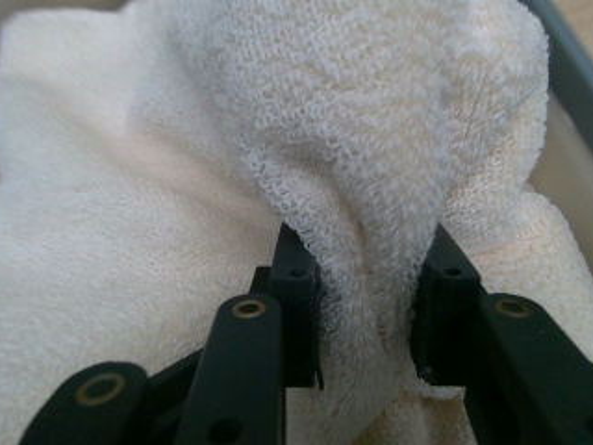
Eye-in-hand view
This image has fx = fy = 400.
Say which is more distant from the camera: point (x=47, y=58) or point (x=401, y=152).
point (x=47, y=58)

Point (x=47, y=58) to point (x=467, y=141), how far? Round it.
18 centimetres

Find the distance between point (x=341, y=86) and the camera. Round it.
8 centimetres

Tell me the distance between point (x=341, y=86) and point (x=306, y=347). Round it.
5 centimetres

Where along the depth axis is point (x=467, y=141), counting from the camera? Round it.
9 centimetres

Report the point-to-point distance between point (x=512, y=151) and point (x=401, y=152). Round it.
4 centimetres

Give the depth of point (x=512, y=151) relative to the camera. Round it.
10 centimetres

